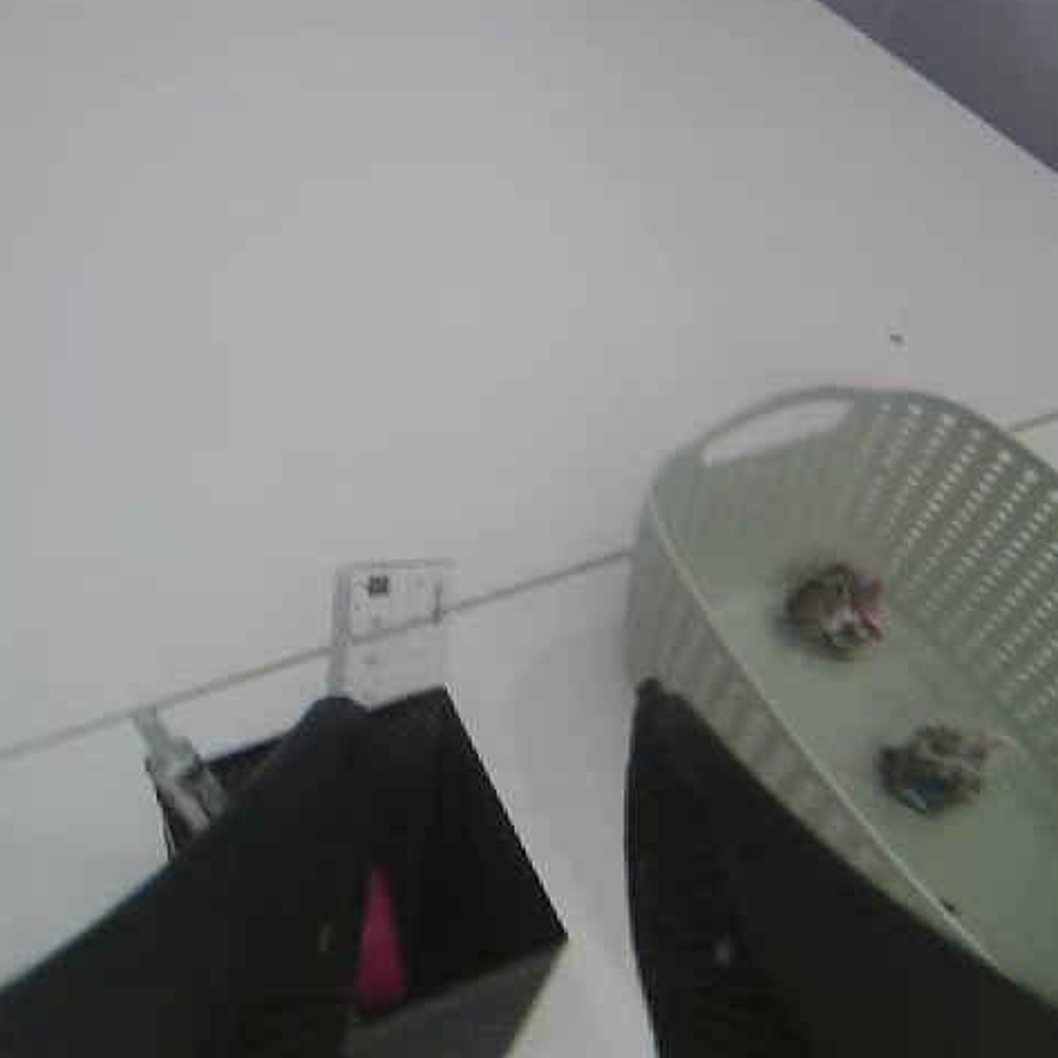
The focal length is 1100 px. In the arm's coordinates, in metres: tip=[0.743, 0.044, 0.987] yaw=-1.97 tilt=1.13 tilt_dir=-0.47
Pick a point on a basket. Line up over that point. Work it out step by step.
Basket: at (1016, 499)
Going straight down, the gripper lands: below the picture
Gap right in the picture ≈ 0.215 m
Gap up in the picture ≈ 0.211 m
Picture right, in the arm's axes = (cos(yaw), sin(yaw)) = (cos(-1.97), sin(-1.97)) = (-0.389, -0.921)
Picture up, in the arm's axes = (-sin(yaw), cos(yaw)) = (0.921, -0.389)
Move = gap right × picture right + gap up × picture up = 0.215 × (-0.389, -0.921) + 0.211 × (0.921, -0.389) = (0.111, -0.280) m
Target = tip + move = (0.743, 0.044) + (0.111, -0.280) = (0.854, -0.236) m
Distance to move = √(0.111² + (-0.280)²) = 0.301 m
Lined up to begin with (within 0.02 m)? 0.301 ≥ 0.02, so no
